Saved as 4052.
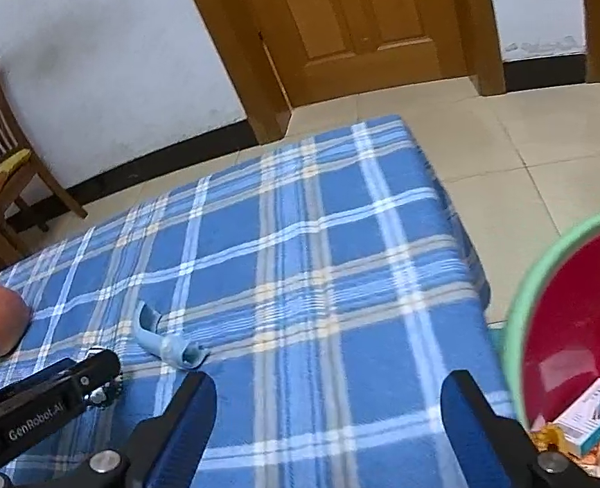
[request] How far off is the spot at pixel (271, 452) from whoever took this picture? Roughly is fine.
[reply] 187 millimetres
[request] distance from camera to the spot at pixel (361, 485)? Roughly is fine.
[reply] 160 millimetres
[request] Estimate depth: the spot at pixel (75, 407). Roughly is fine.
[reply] 169 millimetres
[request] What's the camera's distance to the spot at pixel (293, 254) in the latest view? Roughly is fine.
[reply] 280 millimetres
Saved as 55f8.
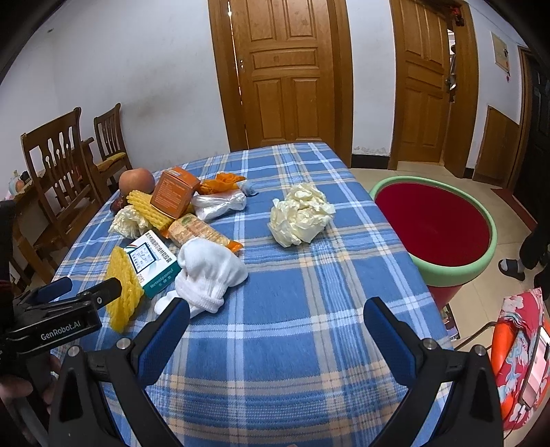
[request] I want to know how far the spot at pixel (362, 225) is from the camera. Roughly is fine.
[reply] 235 millimetres
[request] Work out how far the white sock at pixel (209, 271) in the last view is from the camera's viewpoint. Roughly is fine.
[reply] 161 millimetres
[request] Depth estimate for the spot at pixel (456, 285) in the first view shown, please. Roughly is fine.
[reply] 215 millimetres
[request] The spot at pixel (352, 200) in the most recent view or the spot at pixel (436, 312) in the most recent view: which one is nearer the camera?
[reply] the spot at pixel (436, 312) in the most recent view
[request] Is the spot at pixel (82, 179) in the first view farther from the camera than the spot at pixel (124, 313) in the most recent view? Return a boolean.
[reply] true
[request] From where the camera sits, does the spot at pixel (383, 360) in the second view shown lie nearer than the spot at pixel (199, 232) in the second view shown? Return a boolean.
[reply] true
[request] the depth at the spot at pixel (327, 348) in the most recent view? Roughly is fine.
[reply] 139 millimetres
